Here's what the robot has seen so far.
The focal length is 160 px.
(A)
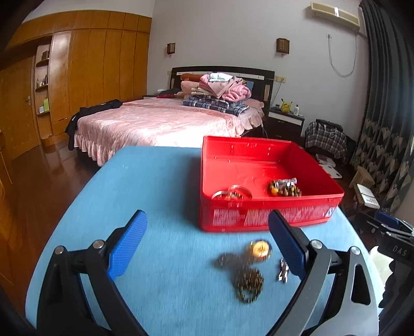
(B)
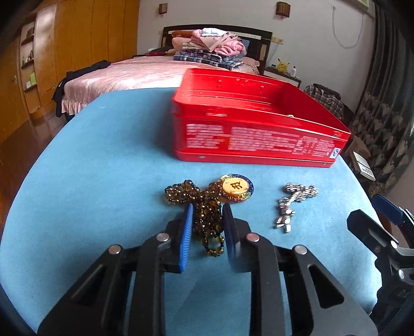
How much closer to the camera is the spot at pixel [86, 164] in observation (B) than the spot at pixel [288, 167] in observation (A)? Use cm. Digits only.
23.4

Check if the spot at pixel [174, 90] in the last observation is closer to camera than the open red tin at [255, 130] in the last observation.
no

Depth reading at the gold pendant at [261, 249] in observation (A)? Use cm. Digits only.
18.8

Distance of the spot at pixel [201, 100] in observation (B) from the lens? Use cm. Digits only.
31.9

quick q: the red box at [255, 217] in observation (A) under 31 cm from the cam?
yes

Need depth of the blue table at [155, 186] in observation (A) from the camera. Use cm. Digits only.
30.4

